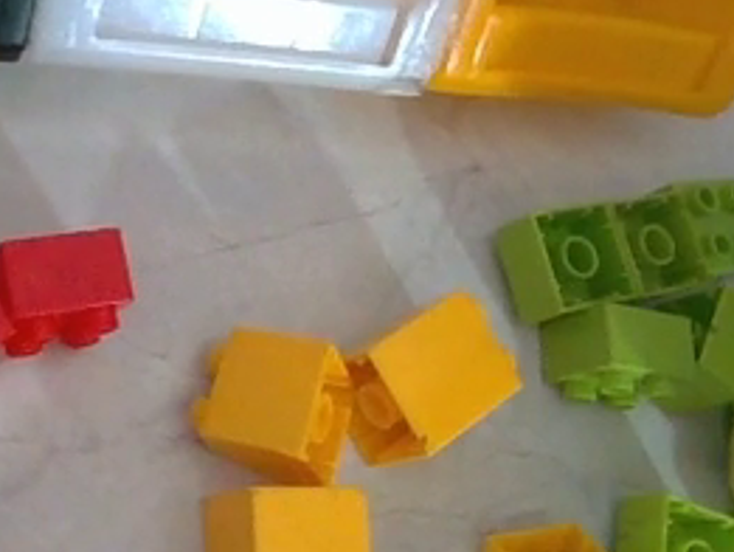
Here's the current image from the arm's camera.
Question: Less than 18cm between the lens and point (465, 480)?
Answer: no

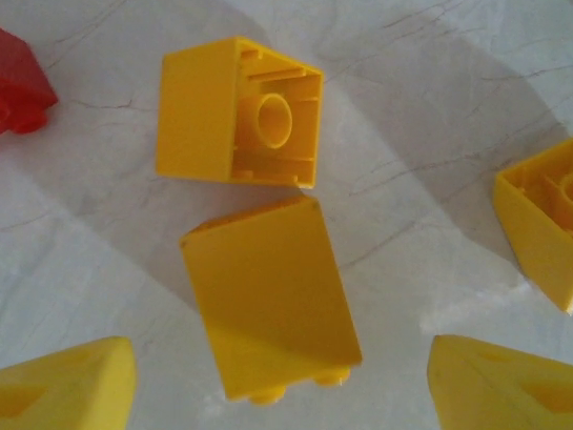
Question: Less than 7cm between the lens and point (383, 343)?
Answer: no

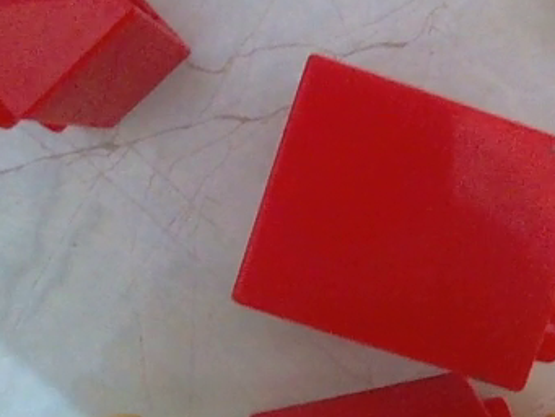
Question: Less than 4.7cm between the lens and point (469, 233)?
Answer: no

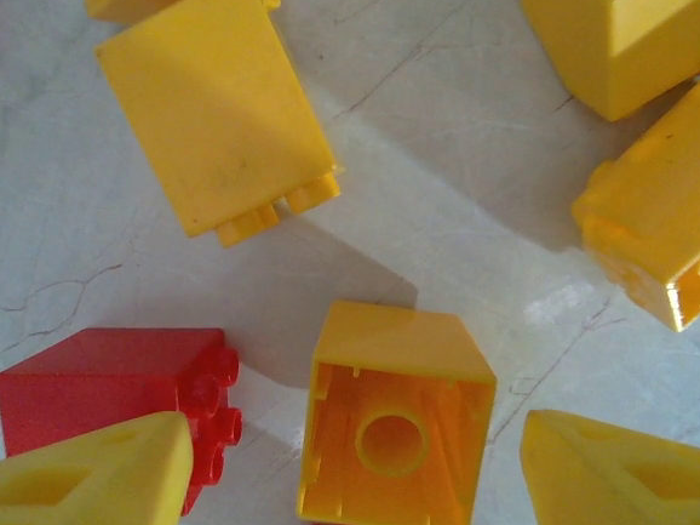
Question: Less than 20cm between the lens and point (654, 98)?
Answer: yes

